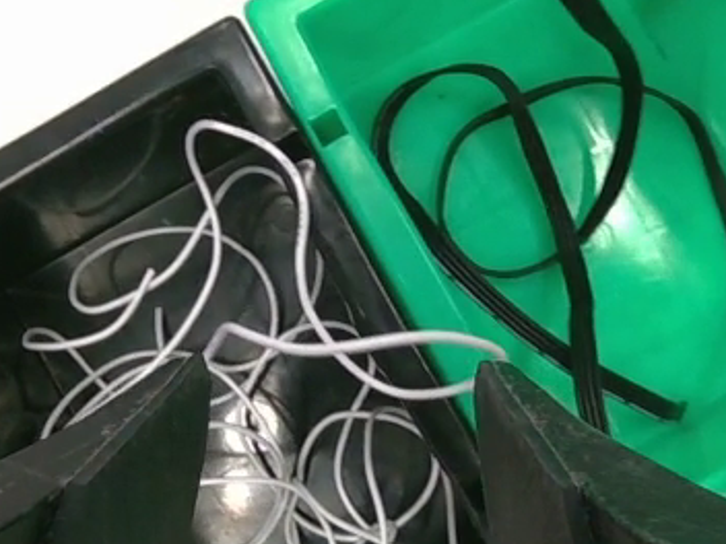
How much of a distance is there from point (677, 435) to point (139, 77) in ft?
0.601

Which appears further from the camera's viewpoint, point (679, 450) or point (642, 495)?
point (679, 450)

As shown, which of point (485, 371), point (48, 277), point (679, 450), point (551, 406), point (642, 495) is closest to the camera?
point (642, 495)

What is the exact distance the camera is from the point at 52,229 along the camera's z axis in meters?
0.231

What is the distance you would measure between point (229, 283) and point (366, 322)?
3.26 inches

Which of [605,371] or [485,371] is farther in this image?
[605,371]

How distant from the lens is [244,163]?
253mm

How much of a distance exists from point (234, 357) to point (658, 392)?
13.4 centimetres

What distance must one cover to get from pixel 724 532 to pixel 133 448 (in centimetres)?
7.1

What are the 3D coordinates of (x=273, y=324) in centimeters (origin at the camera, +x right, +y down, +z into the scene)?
(-2.8, 1.6, 25.1)

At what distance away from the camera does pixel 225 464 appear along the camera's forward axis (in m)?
0.253

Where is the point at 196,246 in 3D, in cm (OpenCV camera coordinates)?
(-5.3, -0.8, 25.7)

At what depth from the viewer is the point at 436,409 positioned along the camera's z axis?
182 millimetres

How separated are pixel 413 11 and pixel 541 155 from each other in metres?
0.059

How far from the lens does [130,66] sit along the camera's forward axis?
26.5 cm

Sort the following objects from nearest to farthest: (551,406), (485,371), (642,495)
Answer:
(642,495) < (551,406) < (485,371)

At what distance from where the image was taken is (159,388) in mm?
124

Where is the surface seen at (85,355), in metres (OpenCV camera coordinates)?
(-0.088, 0.027, 0.257)

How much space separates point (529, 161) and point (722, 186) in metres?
0.061

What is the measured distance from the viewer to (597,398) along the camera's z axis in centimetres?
21.1

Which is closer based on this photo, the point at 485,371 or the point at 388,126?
the point at 485,371

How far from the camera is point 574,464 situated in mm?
91

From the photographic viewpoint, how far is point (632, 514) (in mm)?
75
